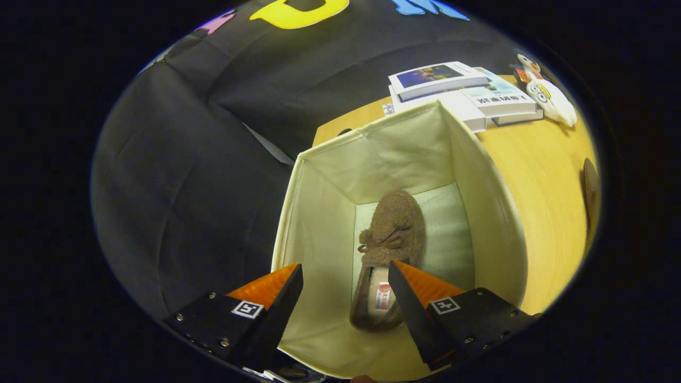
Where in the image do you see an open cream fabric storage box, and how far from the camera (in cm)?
[478, 176], 12.1 cm

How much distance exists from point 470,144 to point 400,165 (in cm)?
11.0

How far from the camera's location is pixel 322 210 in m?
0.24

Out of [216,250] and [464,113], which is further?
[216,250]

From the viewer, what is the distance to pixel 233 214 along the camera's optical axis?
0.60 m

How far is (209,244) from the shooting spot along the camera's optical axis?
487mm

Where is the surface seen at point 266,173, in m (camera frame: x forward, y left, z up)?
(0.734, 0.362, 0.132)

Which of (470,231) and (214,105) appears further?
(214,105)

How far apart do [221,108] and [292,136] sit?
1.397 ft

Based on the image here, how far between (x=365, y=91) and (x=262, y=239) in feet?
2.64

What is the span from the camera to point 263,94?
0.54m

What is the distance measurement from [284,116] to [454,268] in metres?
0.81

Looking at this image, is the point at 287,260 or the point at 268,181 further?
the point at 268,181

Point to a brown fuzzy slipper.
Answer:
(391, 234)

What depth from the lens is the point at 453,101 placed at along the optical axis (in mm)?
231

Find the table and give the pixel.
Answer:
[537, 180]

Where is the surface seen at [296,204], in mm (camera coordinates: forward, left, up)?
(197, 57, -8)

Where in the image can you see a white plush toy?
(548,96)

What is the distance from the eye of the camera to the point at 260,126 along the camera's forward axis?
0.71 meters

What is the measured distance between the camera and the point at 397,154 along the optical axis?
0.20 metres

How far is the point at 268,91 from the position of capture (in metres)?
0.53
